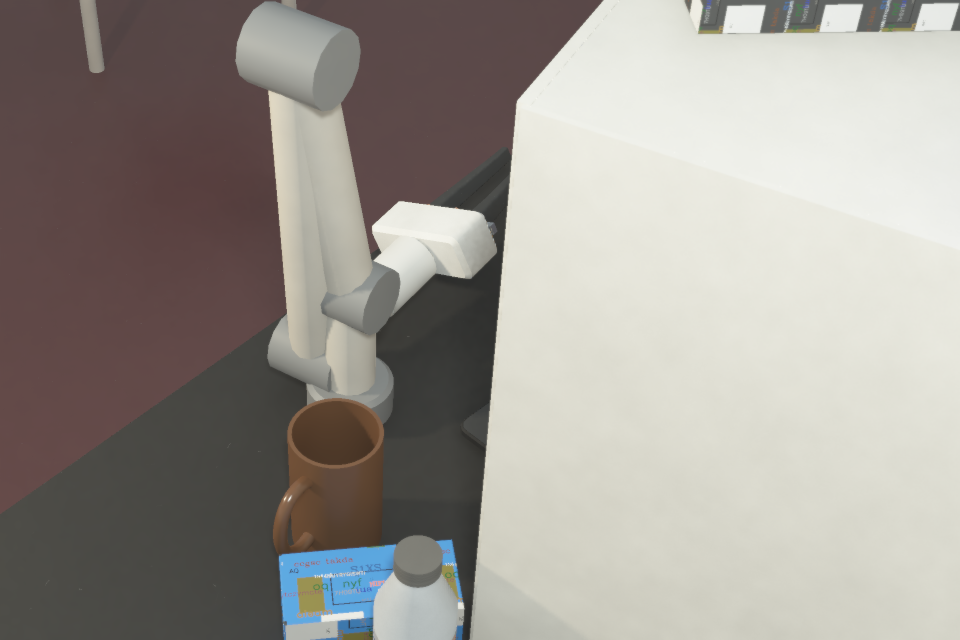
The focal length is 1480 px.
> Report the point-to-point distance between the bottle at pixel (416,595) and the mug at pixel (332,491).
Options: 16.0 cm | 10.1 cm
16.0 cm
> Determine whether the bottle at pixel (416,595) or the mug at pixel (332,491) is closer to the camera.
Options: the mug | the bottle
the bottle
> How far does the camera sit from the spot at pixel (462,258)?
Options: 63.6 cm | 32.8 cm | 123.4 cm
123.4 cm
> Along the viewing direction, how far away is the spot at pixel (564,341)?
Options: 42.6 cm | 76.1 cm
76.1 cm
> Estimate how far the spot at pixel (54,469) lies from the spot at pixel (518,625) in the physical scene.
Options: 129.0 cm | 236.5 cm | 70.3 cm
129.0 cm
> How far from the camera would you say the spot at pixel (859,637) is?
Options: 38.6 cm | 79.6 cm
79.6 cm
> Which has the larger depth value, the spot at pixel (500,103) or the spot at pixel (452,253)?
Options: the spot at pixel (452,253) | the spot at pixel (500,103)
the spot at pixel (500,103)
